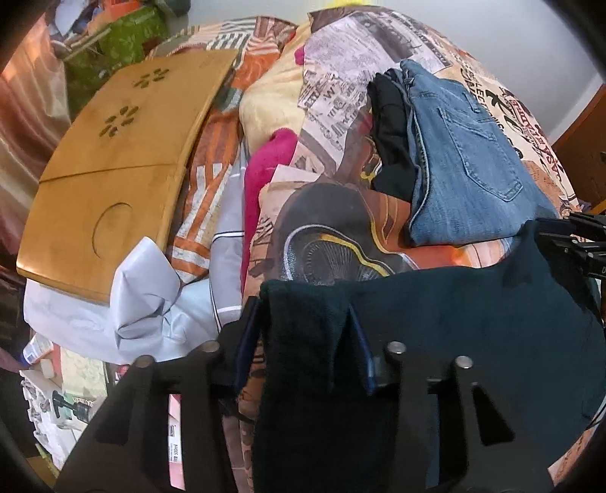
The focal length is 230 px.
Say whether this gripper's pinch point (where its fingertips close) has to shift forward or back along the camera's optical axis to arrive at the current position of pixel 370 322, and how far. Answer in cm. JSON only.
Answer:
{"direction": "back", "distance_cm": 4.7}

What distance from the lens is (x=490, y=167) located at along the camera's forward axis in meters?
0.207

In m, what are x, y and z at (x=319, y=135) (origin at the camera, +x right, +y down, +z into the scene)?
(0.014, -0.099, 0.195)

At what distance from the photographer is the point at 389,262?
16.8 cm

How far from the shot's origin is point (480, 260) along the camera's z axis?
17.4cm

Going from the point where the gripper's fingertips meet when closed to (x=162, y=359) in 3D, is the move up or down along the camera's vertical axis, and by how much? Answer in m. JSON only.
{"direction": "down", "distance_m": 0.073}

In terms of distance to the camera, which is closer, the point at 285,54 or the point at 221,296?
the point at 221,296

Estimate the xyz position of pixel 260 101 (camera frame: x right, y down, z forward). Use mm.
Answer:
(-56, -187, 258)

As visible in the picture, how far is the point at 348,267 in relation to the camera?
0.504 ft

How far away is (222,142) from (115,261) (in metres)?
0.210

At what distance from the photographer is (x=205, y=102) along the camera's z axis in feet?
0.889

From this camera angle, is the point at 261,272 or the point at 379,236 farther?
the point at 379,236

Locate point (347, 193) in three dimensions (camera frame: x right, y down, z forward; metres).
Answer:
(0.034, -0.040, 0.174)

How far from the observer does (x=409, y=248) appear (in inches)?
7.08

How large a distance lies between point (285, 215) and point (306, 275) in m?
0.041

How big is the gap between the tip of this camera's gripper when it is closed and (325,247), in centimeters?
4.1

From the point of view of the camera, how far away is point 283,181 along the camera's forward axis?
0.161 m

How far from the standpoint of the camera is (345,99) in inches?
10.75

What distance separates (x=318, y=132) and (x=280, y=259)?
0.428 ft

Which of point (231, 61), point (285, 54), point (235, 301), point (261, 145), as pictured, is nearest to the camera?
point (235, 301)

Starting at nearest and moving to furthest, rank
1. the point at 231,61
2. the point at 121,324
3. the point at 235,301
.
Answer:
1. the point at 121,324
2. the point at 235,301
3. the point at 231,61

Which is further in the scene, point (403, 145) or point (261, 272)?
point (403, 145)

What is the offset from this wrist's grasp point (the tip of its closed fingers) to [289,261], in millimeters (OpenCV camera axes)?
(-8, -25, 7)

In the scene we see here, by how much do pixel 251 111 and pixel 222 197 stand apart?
0.112m

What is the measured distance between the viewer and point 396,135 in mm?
242

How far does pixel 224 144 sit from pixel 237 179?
7.8 centimetres

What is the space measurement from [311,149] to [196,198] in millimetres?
158
